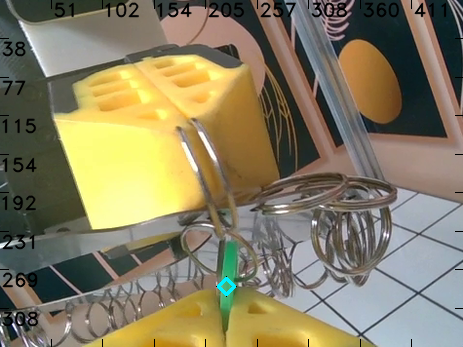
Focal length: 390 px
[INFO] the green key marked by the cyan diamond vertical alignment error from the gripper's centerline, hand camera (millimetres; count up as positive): 13
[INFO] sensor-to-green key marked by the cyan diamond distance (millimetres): 83
